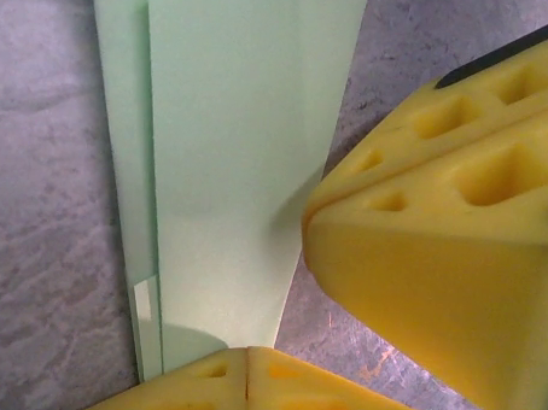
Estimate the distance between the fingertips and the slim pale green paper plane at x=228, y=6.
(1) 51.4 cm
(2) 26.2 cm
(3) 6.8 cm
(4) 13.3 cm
3
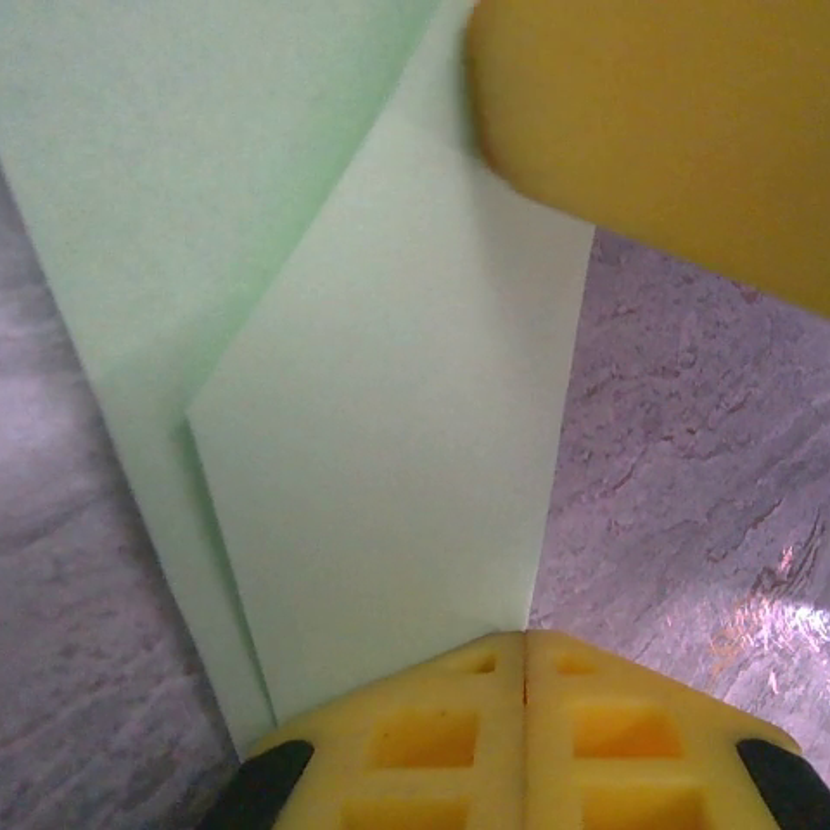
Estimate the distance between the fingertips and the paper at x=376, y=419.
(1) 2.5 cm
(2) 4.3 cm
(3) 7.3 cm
2
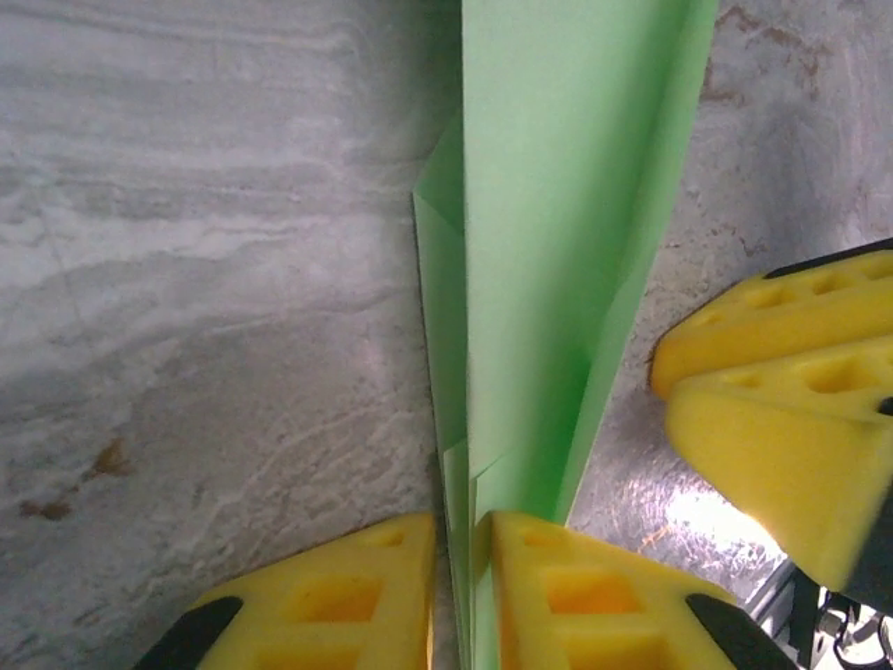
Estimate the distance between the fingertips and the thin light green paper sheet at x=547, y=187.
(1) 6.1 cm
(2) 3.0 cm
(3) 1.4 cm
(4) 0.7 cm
1
